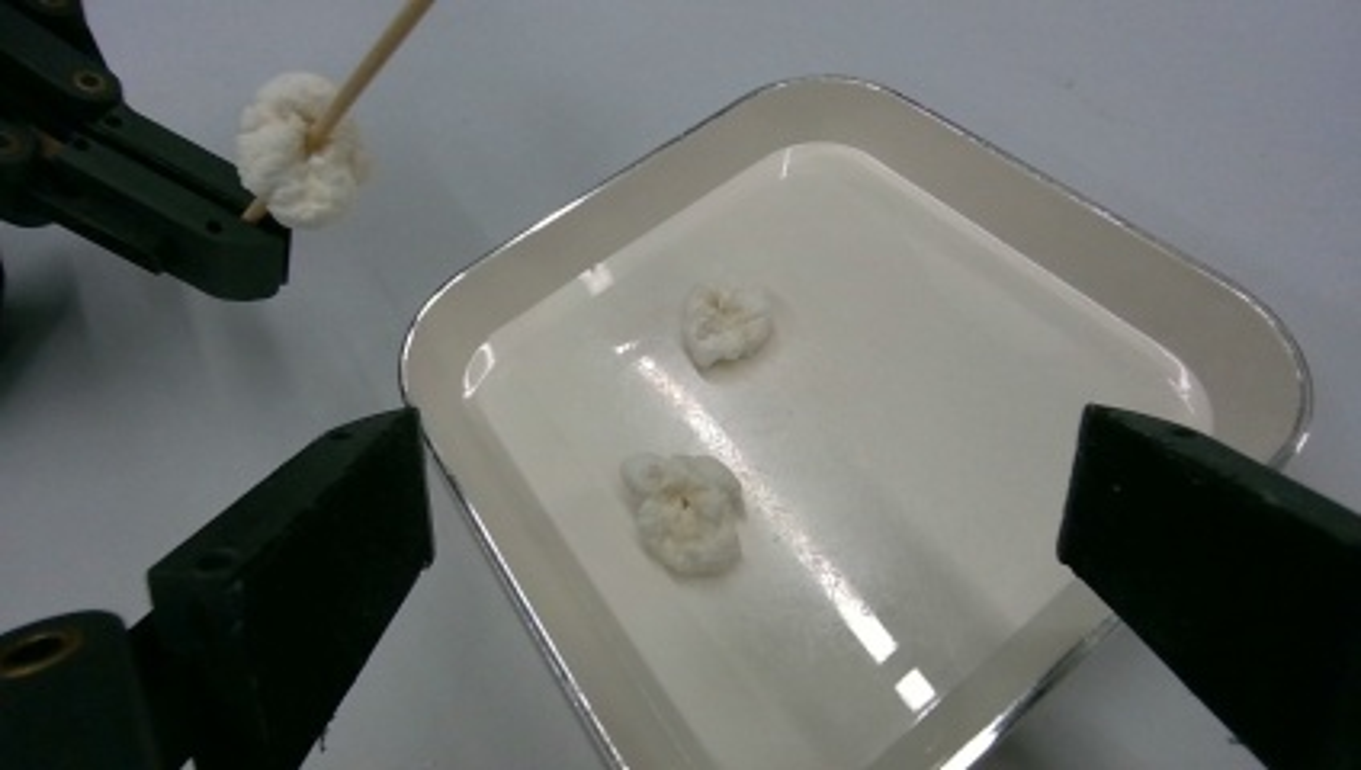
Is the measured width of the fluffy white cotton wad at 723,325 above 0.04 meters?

No.

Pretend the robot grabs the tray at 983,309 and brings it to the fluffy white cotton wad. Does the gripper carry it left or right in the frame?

left

